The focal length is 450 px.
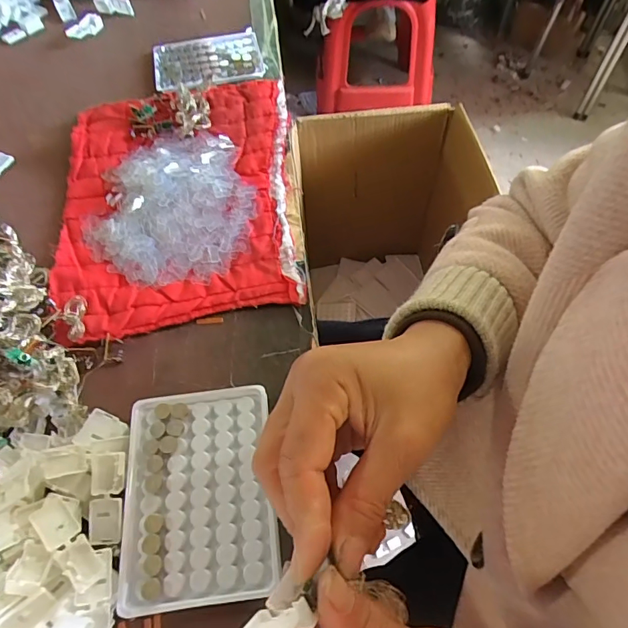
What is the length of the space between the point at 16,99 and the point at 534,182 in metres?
0.612

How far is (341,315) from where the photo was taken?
1093mm

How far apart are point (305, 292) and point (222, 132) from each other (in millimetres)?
223

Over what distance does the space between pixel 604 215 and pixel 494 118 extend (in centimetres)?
164.7

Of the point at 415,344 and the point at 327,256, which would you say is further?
the point at 327,256

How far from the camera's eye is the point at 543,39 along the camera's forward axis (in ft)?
5.240

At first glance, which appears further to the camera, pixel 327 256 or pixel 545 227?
pixel 327 256

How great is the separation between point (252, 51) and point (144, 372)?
0.428 m

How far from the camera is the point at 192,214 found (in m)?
0.424

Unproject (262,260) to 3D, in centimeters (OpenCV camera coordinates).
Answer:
(-4.6, -4.8, 40.2)

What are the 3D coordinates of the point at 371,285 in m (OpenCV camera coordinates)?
(0.150, -0.074, 1.170)

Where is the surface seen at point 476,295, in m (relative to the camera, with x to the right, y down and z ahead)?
(0.094, -0.011, 0.260)

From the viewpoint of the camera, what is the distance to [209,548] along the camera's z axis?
0.277m

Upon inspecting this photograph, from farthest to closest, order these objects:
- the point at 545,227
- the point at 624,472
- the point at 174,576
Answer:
the point at 545,227, the point at 174,576, the point at 624,472

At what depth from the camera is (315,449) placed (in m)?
0.185

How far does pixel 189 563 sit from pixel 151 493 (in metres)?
0.049

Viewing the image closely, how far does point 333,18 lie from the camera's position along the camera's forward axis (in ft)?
4.094

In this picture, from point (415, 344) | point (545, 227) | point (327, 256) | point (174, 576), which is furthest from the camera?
point (327, 256)

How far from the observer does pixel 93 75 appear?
22.72 inches

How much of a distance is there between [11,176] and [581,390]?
0.553 m

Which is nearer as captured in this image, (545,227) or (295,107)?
(545,227)

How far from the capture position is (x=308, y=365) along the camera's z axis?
0.202 m

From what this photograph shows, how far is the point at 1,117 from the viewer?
541 millimetres
